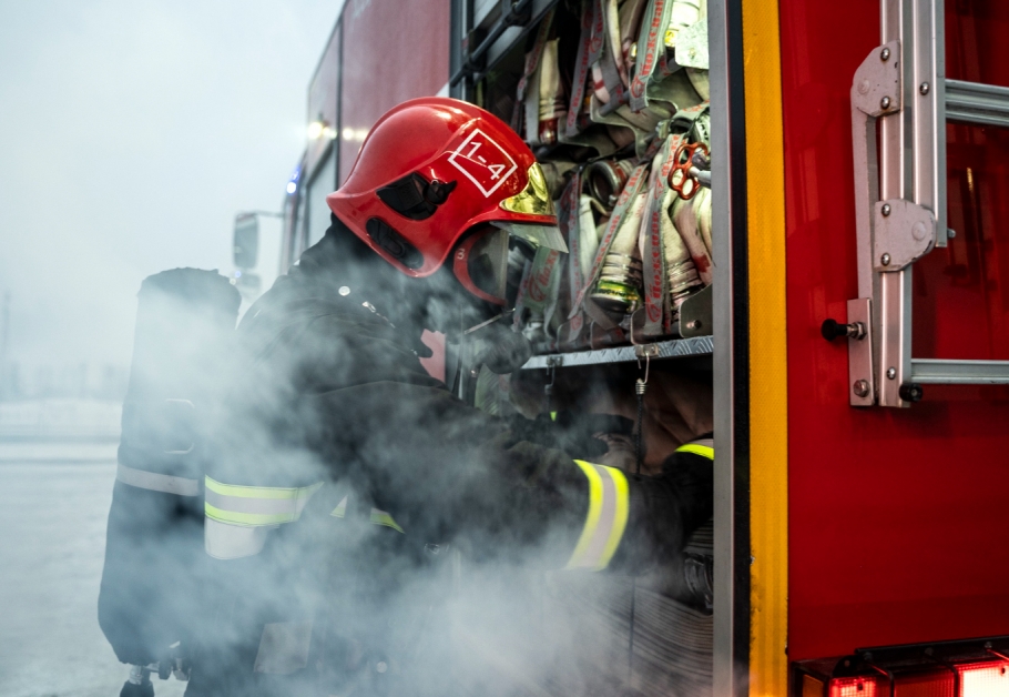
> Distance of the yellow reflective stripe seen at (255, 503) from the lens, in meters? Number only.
1.196
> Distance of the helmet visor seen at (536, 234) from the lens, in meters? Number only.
1.453
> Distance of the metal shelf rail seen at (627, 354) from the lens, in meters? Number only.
1.481
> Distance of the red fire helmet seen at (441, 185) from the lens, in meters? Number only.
1.397
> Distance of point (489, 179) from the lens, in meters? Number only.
1.421
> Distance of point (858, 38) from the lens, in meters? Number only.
1.008
